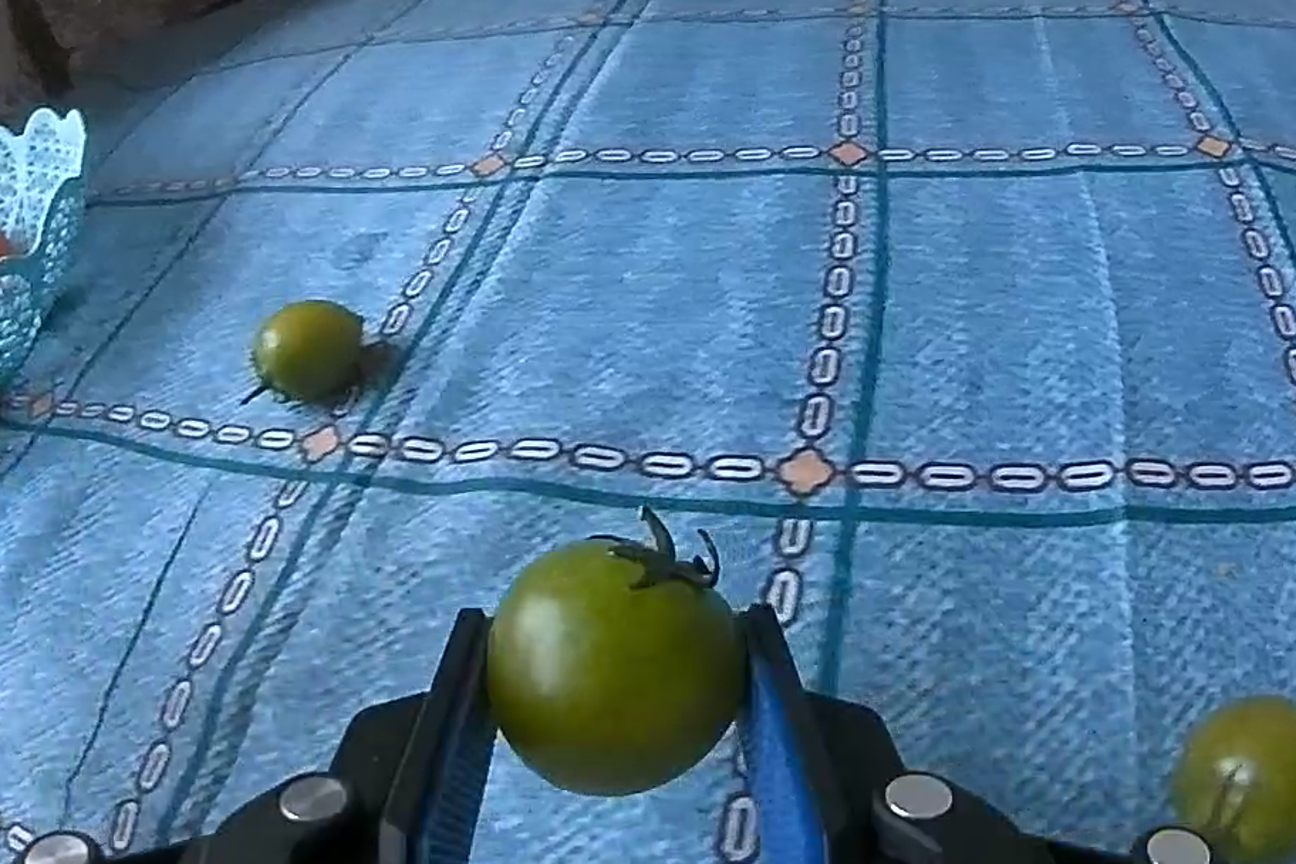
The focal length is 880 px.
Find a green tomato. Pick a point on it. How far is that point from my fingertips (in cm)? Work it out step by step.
Where the fingertips would meet: pixel (622, 652), depth ≈ 12.9 cm
Green tomato: pixel (611, 674), depth ≈ 9.9 cm
Forward = object depth - fingertip depth = 9.9 - 12.9 = -3.0 cm
Right of the fingertips ≈ -0.1 cm
Down from the fingertips ≈ -0.6 cm
Total distance = √(forward² + right² + down²) = √((-3.0)² + (-0.1)² + (-0.6)²) = 3.1 cm
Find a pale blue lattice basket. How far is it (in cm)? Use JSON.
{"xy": [20, 179], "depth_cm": 33.7}
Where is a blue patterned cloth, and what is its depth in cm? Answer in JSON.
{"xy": [1109, 334], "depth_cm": 19.4}
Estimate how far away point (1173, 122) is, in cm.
24.6
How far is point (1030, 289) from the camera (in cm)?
21.3
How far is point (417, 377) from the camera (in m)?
0.238
